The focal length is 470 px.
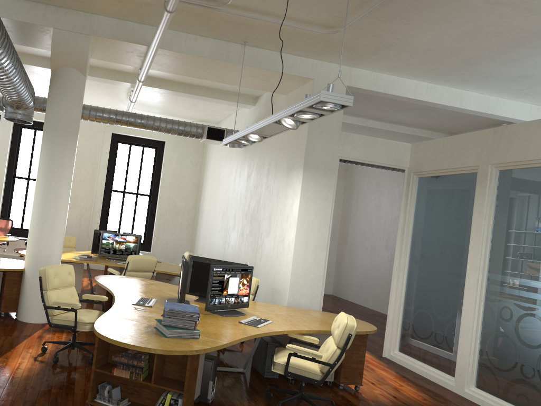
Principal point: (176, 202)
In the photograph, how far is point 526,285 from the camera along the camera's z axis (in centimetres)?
533

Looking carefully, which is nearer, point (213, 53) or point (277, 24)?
point (277, 24)

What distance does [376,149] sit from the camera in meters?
7.37

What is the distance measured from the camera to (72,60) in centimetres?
670

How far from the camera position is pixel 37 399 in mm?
4136

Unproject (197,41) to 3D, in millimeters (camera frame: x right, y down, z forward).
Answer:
(299, -2361, 6853)

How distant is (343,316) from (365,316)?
288 inches

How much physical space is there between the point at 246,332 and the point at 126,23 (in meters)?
4.58

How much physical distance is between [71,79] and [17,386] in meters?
4.26

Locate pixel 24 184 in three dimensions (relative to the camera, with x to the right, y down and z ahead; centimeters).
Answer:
(-628, -75, 1932)

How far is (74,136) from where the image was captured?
691 cm

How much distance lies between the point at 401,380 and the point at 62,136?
573 centimetres

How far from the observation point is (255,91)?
930 cm

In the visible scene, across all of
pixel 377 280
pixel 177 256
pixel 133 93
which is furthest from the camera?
pixel 177 256

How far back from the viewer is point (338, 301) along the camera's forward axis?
1330cm

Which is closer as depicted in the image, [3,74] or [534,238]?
[534,238]

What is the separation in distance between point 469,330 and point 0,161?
11.4m

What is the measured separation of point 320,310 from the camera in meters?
7.19

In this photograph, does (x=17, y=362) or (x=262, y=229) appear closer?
(x=17, y=362)

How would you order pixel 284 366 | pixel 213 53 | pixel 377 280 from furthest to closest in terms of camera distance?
pixel 377 280, pixel 213 53, pixel 284 366

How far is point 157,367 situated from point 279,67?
16.3 ft

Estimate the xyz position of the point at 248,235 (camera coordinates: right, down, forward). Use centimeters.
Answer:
(139, 64, 917)

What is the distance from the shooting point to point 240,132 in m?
6.03
